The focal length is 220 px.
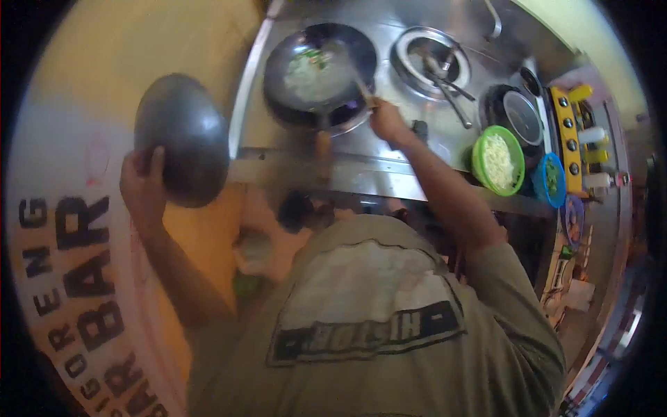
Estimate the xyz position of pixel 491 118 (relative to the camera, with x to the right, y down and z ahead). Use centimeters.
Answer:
(59.8, -34.0, 60.5)

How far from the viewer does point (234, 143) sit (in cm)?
66.1

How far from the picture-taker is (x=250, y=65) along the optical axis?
636 millimetres

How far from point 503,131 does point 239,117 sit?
94.6 cm

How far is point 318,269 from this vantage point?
10.89 inches

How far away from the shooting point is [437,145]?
2.228 feet

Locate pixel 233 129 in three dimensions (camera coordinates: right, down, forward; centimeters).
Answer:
(-34.7, -27.1, 65.4)

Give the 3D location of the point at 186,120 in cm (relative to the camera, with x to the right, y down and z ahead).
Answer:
(-21.1, -12.4, 23.6)

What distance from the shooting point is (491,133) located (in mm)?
567

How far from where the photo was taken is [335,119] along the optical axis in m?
0.64

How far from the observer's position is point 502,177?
56.3 centimetres

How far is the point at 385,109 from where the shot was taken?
0.40 metres

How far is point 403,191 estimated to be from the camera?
0.84 m

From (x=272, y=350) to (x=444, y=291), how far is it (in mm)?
194
